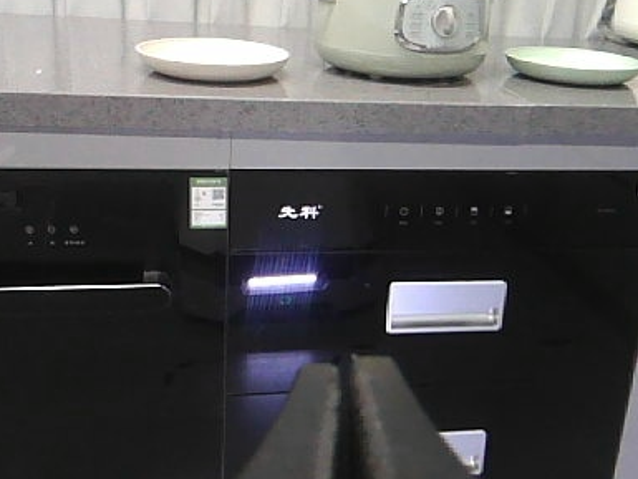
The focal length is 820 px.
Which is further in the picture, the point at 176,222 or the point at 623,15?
the point at 623,15

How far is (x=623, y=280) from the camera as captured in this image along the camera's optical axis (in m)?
1.135

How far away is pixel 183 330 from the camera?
105.1 centimetres

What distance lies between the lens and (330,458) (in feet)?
0.296

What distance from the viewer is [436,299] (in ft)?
3.606

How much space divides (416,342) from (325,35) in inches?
17.15

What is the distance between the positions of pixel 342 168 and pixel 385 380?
90.2cm

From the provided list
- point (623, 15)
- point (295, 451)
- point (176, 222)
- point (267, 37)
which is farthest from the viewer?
point (623, 15)

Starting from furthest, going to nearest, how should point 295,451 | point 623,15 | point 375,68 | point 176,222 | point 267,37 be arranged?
1. point 623,15
2. point 267,37
3. point 375,68
4. point 176,222
5. point 295,451

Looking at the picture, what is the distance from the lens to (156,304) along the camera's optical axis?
1.020 meters

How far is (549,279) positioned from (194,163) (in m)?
0.504

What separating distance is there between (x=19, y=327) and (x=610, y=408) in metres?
0.832

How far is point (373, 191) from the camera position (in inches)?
40.34

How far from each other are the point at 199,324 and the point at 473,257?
36.7 cm

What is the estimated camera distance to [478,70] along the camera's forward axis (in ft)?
3.938

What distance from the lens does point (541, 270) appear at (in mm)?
1109

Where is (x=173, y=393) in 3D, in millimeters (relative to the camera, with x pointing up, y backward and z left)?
(-200, -1082, 190)

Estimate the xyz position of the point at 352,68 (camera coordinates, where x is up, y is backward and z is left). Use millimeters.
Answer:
(230, -1094, -44)

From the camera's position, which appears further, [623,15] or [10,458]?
[623,15]

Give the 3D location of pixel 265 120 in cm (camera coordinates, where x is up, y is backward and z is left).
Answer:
(14.0, -95.8, 6.3)

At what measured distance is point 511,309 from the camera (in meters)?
1.124

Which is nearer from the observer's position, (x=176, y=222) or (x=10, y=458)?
(x=176, y=222)

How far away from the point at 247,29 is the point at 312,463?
146.7cm
